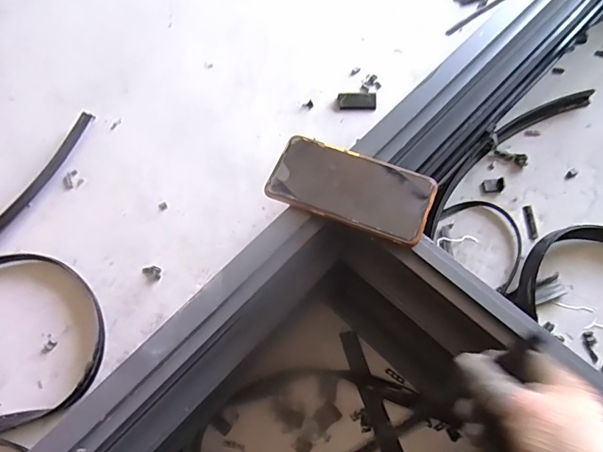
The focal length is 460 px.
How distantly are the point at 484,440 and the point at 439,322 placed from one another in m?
0.21

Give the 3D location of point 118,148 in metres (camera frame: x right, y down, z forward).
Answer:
(-0.306, -0.130, 0.786)

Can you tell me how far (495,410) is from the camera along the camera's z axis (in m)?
0.28

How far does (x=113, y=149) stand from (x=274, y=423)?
51.1 cm

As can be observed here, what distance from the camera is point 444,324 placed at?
0.49 meters

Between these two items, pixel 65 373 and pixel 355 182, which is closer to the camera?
pixel 355 182

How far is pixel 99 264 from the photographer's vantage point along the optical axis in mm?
696

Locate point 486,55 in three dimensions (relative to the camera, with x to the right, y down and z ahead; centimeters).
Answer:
(22.0, -20.2, 53.4)

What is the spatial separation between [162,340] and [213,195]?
1.181ft

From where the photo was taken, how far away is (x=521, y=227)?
26.64 inches

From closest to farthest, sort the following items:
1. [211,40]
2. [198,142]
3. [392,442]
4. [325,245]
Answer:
[325,245]
[392,442]
[198,142]
[211,40]

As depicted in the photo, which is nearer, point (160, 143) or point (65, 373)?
point (65, 373)

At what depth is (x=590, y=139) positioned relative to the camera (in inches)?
29.26

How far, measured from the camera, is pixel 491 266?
25.79 inches

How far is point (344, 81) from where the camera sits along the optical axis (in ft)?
2.69

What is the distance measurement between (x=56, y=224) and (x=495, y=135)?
2.329ft

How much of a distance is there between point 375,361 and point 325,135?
1.247ft

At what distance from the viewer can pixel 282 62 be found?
2.758 ft

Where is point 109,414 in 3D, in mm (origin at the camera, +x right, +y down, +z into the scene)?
(-161, 159, 394)

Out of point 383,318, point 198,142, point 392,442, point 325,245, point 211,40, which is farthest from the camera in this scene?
point 211,40

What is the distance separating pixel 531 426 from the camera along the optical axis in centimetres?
25.2

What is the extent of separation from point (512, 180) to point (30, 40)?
95.9 centimetres

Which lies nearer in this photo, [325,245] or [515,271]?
[325,245]
